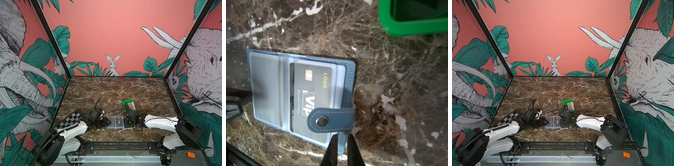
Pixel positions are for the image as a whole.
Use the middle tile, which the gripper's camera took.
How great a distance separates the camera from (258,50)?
0.14 m

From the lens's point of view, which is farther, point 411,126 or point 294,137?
point 294,137

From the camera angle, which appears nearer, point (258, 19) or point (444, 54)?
point (444, 54)

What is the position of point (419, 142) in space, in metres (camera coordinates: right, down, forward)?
(0.078, 0.053, 0.082)

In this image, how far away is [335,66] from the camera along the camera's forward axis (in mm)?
95

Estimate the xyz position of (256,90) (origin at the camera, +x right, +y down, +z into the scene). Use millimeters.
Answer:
(-118, 10, 142)

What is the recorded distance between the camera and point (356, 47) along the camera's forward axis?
9.3 cm

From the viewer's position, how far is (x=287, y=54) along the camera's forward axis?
123mm

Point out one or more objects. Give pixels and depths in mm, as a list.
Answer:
- black VIP card (310, 89): 108 mm

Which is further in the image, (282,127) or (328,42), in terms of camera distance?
(282,127)

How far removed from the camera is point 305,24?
11.1 cm

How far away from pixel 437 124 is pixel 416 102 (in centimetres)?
2.4

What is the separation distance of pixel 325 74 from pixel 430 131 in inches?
4.35

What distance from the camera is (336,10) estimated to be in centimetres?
9.6

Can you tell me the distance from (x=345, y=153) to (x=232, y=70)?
22.4 cm

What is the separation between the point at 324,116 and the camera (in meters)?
0.08

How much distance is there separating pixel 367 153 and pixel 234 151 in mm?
283

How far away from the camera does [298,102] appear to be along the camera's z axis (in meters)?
0.12
